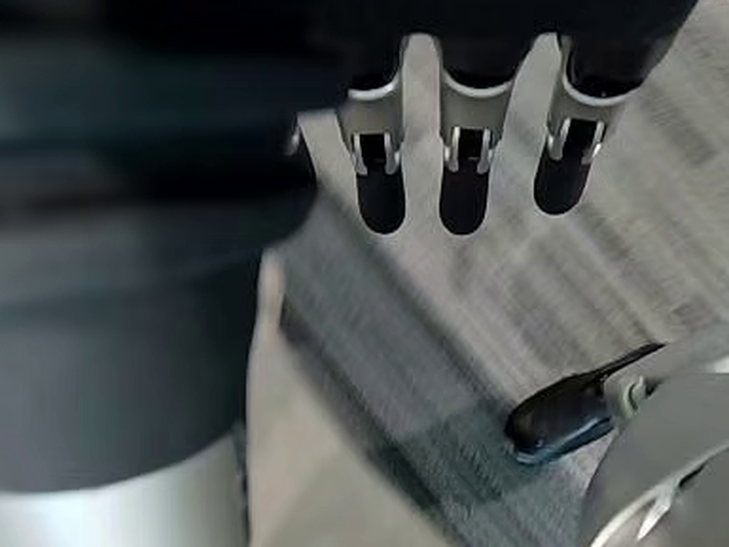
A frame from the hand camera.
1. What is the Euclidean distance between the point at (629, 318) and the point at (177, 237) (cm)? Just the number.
61.0
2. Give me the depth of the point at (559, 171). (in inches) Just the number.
6.5
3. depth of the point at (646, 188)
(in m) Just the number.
0.610
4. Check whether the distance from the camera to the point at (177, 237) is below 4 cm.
no
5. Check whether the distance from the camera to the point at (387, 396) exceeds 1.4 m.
no
